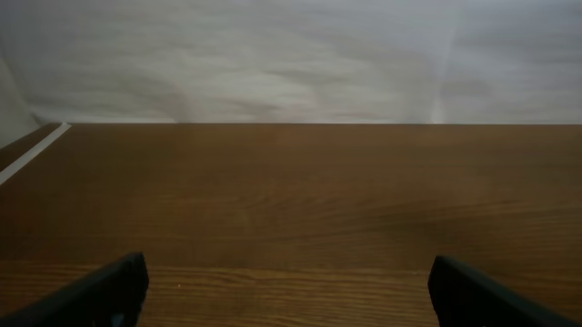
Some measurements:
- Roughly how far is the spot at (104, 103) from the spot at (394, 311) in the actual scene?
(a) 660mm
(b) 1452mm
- a
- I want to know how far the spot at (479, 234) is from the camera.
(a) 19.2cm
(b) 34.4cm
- b
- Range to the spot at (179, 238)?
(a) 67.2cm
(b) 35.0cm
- b
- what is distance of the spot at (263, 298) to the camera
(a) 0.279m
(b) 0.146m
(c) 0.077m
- a
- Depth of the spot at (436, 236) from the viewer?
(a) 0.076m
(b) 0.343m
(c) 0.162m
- b
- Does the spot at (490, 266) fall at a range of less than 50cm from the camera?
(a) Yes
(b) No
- a
